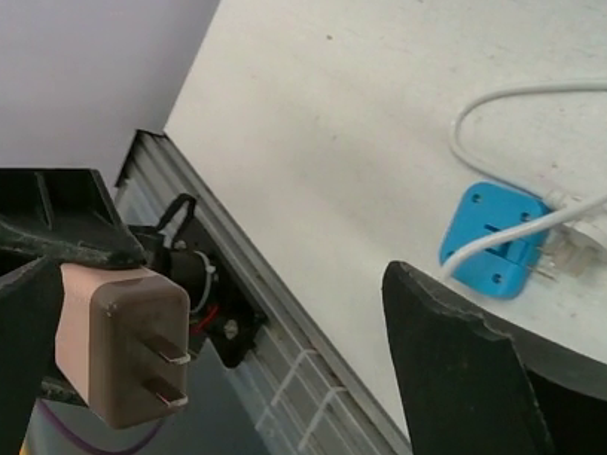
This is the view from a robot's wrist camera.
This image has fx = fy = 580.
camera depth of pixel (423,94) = 45.2 cm
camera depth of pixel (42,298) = 13.4 cm
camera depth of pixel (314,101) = 55.2 cm
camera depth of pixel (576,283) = 34.2 cm
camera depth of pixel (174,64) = 80.8 cm
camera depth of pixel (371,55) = 50.4 cm
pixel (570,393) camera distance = 7.2 cm
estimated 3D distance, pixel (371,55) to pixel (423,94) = 7.8 cm
